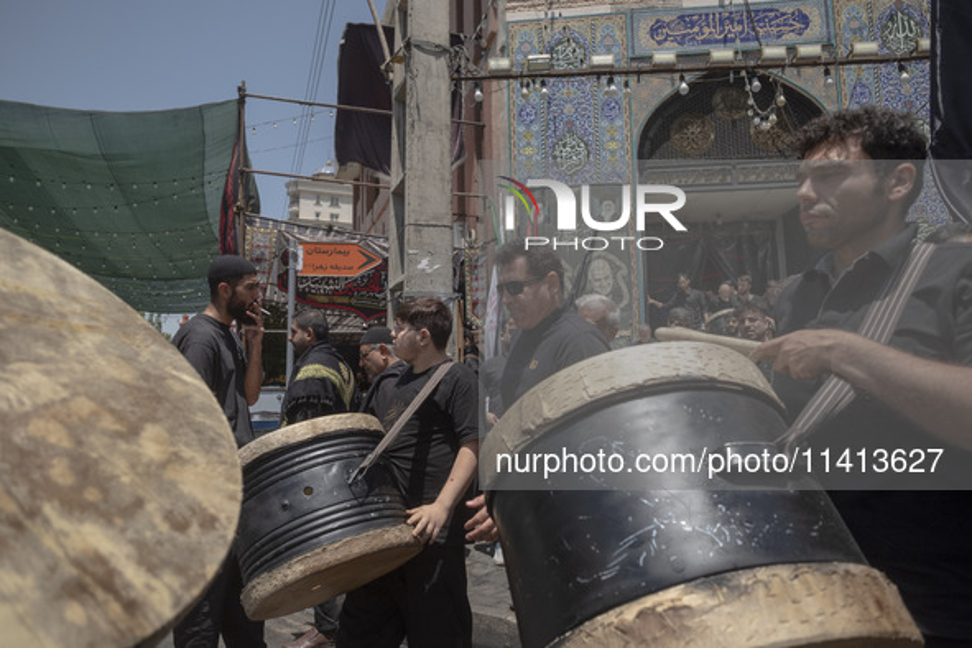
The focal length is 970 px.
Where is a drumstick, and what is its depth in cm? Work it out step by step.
Location: (706, 337)
Edge pixels: (655, 331), (757, 346)
Span in the image = √((757 - 655)² + (346 - 331)²) = 103 px
True span ≈ 20.8 cm
Distance = focal length × true span / span in the image = 970 × 20.8 / 103 = 195.9 cm
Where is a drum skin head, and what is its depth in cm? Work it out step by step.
Location: (620, 385)
Edge pixels: (486, 438), (749, 359)
Span in the image = √((749 - 486)² + (438 - 359)²) = 275 px
True span ≈ 52.0 cm
Distance = focal length × true span / span in the image = 970 × 52.0 / 275 = 183.4 cm
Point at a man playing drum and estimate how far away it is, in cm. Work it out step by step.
Location: (535, 339)
Edge pixels: (495, 540), (551, 250)
Span in the image = √((551 - 495)² + (540 - 250)²) = 295 px
True span ≈ 69.0 cm
Distance = focal length × true span / span in the image = 970 × 69.0 / 295 = 226.9 cm
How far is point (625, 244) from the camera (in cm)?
202.8
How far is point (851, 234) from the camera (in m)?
1.948
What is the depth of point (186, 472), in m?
1.425
